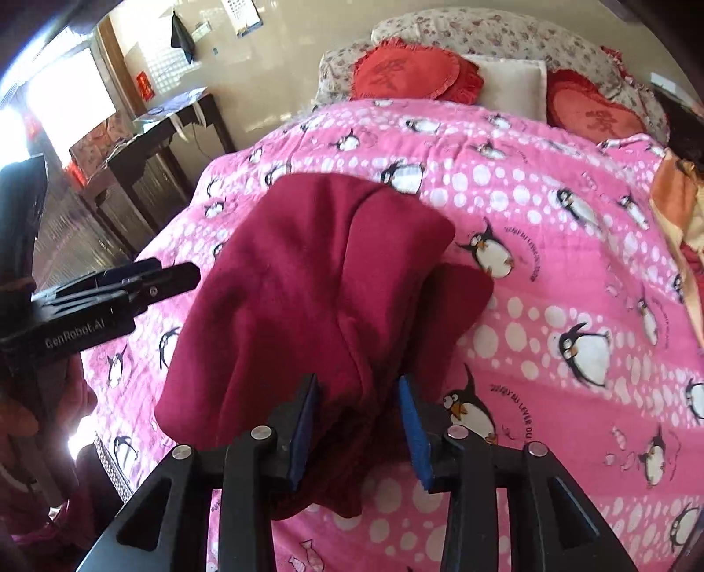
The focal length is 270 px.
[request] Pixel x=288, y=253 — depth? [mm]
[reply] Approx. 176 mm
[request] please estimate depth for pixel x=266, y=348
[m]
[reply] Approx. 0.147 m
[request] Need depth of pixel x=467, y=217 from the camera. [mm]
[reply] Approx. 227 mm
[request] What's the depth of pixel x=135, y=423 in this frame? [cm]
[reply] Approx. 20.5 cm
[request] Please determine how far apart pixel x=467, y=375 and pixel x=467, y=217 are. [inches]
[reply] Approx. 5.8 in
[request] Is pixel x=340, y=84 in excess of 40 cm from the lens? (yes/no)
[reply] Yes
